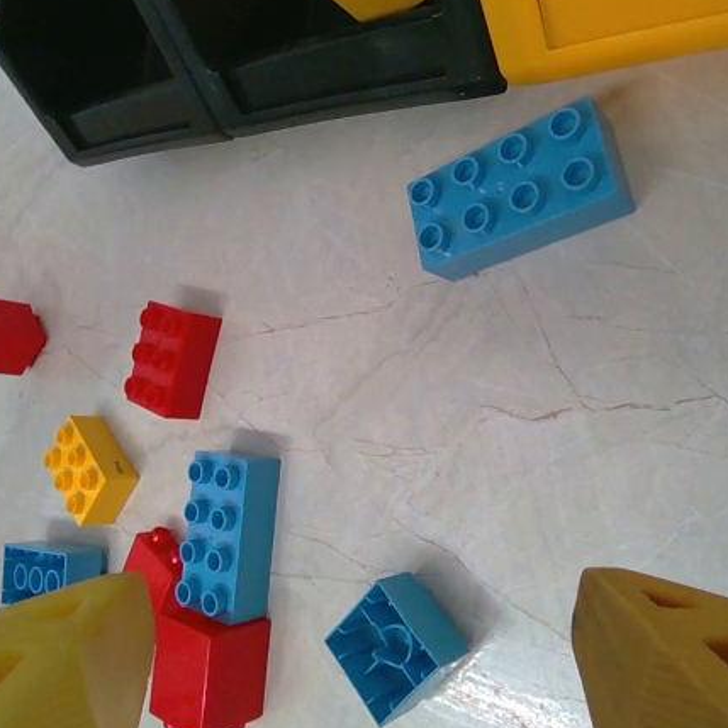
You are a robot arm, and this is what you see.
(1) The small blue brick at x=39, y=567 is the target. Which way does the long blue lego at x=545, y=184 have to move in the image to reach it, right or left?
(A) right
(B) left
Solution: (B) left
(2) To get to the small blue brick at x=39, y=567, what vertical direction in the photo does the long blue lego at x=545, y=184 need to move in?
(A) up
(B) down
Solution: (B) down
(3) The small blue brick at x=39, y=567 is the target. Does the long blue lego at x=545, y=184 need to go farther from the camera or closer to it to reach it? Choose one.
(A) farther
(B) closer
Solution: (A) farther
